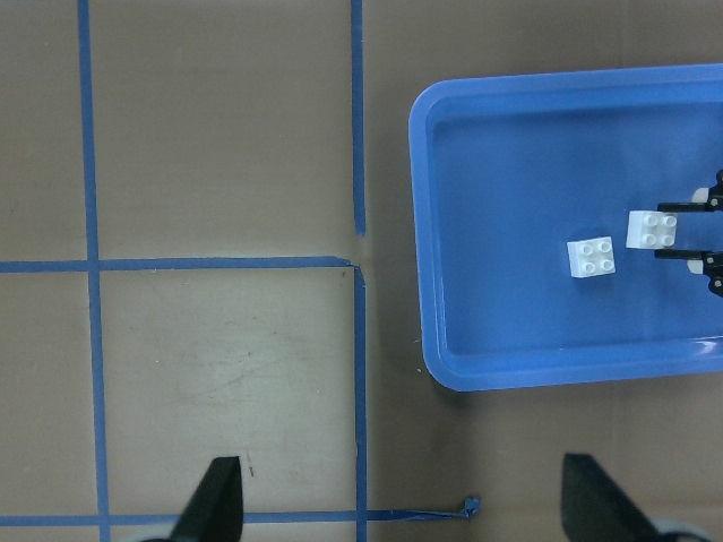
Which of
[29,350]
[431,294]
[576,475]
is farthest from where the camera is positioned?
[29,350]

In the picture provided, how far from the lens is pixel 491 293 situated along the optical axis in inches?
18.94

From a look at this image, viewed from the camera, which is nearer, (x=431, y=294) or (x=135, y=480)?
(x=431, y=294)

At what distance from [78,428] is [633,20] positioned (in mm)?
626

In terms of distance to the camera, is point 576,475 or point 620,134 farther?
point 620,134

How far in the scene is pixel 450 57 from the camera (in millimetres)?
469

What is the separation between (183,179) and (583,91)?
1.169 ft

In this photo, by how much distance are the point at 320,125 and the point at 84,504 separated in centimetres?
41.4

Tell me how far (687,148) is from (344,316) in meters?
0.348

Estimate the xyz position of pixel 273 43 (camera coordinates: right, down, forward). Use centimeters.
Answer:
(-7.8, -20.2, 46.6)

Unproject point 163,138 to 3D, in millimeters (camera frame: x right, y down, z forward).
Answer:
(-177, -118, 470)

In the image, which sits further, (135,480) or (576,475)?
(135,480)

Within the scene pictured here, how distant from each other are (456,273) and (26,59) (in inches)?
16.84

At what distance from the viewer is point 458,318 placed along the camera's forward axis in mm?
482

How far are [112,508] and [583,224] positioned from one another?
0.509 metres

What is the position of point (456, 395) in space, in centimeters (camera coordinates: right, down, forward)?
(8.8, 11.6, 48.7)

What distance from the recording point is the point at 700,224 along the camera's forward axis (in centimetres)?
48.0

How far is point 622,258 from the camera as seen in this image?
48.1 centimetres

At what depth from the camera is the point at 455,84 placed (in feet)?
1.442

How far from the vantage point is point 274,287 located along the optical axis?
47.9 centimetres

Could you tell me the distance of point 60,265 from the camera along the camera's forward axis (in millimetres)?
475

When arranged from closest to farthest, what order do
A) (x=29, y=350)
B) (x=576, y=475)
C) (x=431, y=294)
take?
(x=576, y=475) < (x=431, y=294) < (x=29, y=350)

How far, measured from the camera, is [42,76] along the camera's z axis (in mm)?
465
